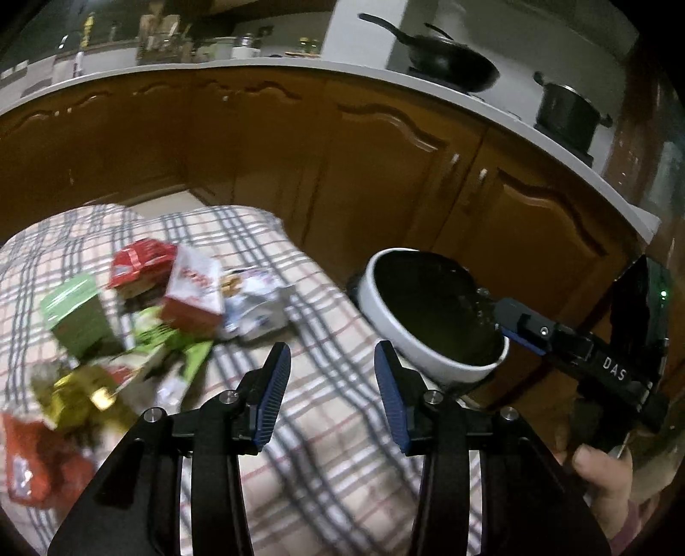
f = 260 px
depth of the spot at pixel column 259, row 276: 0.206m.
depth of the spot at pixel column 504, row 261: 0.523m.
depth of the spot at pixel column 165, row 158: 1.142m.
